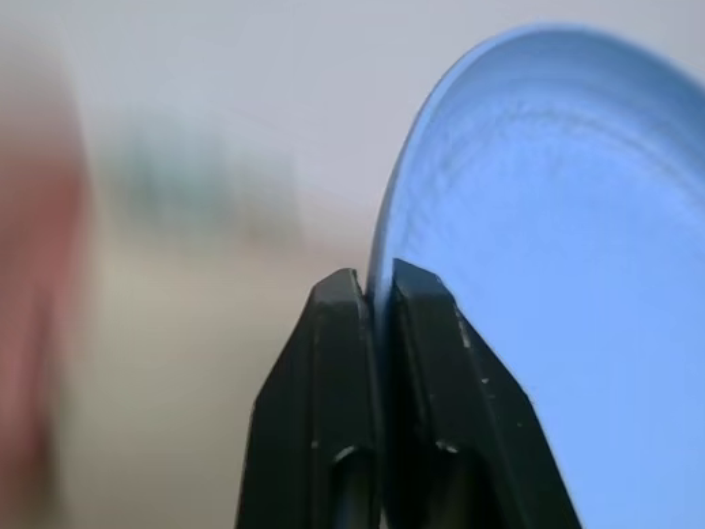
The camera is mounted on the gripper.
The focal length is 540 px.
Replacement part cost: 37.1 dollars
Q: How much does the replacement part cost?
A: 37.1 dollars
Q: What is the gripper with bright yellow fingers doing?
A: The gripper's fingers are black, not yellow, and they are pinching the rim of something.
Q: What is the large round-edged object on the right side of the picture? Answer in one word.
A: Plate
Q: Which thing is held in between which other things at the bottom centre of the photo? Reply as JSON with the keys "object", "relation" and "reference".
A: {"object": "plate", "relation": "between", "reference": "gripper fingers"}
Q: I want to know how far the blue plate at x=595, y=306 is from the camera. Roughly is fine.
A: From the lens, the blue plate at x=595, y=306 is about 15 centimeters away.
